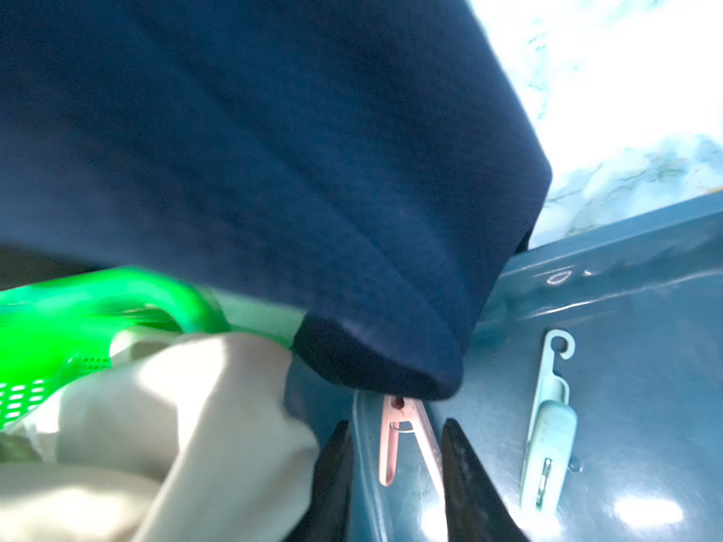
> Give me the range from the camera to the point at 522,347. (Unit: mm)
It's about 147 mm away.
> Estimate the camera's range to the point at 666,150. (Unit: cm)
Close to 13.4 cm.
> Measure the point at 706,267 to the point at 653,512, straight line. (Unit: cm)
Roughly 9.9 cm in a straight line.
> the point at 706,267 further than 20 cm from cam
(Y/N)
N
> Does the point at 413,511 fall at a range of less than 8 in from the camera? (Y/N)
Y
